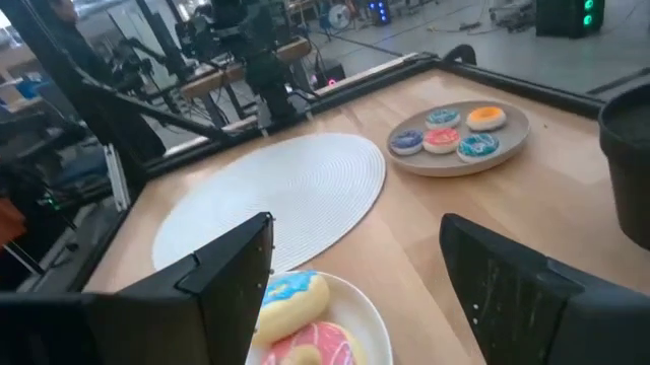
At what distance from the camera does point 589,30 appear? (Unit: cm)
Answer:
301.0 centimetres from the camera.
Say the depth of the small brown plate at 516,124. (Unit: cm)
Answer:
Maybe 43.3 centimetres.
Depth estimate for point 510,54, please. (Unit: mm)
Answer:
Close to 3229 millimetres.
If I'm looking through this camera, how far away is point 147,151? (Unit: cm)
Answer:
That's 77.8 centimetres.
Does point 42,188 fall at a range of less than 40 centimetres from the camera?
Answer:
no
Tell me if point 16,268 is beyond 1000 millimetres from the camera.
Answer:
yes
